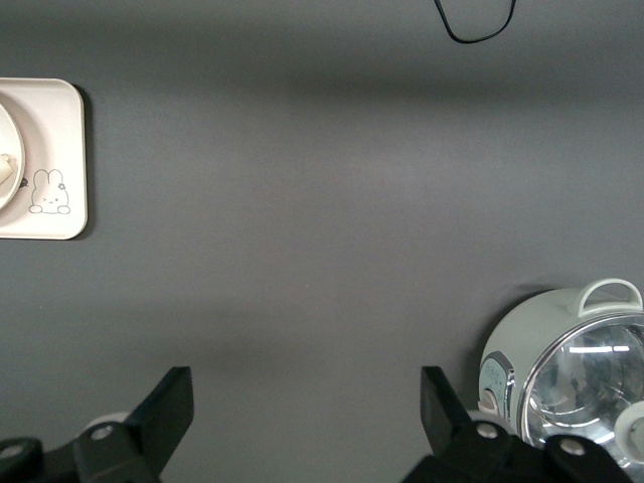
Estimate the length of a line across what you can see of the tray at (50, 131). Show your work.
True size: about 22.3 cm
Edge pixels: (43, 79), (43, 238)
Size in the image = 238 - 79 = 159 px
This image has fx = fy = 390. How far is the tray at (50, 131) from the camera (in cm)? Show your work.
Depth = focal length * true size / size in the image = 390 * 22.3 / 159 = 54.7 cm
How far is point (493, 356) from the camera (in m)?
0.498
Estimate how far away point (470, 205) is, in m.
0.544
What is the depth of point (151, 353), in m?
0.576
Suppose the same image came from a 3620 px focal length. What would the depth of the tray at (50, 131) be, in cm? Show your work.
Depth = focal length * true size / size in the image = 3620 * 22.3 / 159 = 507.7 cm
